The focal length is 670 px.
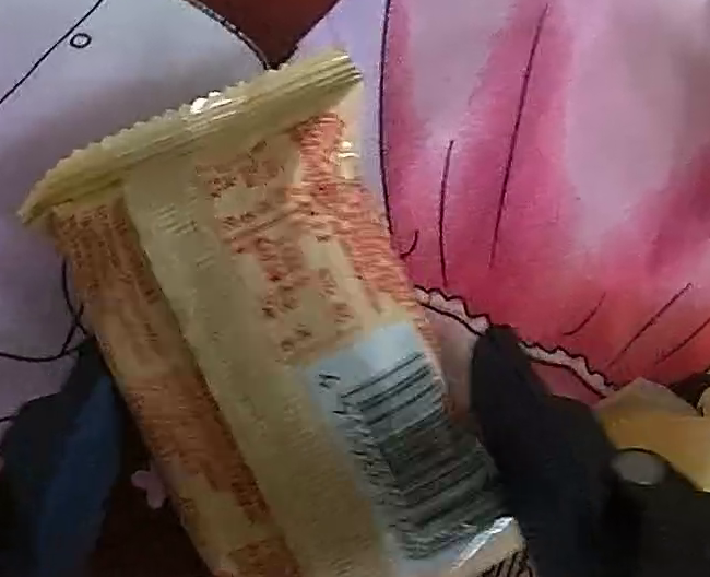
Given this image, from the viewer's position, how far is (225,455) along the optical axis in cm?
10.0

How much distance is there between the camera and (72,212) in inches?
4.10

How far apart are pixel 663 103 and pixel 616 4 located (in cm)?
2.9

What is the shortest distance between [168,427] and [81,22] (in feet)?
0.289

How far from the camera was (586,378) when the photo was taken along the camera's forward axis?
13.7 centimetres

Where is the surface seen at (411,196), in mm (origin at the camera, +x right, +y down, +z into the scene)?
(11, -18, 135)

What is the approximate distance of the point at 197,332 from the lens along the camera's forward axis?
0.321ft

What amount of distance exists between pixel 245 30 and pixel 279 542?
0.101 meters

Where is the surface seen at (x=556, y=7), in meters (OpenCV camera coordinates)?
(0.052, -0.068, 0.151)

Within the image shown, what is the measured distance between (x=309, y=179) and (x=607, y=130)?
0.083 metres

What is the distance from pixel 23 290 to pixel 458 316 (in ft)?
0.277

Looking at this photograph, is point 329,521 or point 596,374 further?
point 596,374

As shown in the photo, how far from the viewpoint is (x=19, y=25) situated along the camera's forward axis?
125 mm

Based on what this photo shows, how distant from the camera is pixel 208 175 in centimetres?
10.2

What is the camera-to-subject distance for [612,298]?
140 mm

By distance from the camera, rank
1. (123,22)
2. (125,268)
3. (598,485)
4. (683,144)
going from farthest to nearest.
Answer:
(683,144), (123,22), (125,268), (598,485)

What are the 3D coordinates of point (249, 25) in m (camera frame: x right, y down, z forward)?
(-0.022, -0.056, 0.134)

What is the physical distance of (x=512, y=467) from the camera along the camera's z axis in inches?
3.86

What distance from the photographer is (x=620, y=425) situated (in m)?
0.130

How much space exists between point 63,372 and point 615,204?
121mm

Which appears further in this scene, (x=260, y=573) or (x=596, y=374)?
(x=596, y=374)

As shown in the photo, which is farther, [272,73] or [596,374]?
[596,374]

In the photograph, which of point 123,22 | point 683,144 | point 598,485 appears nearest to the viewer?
point 598,485
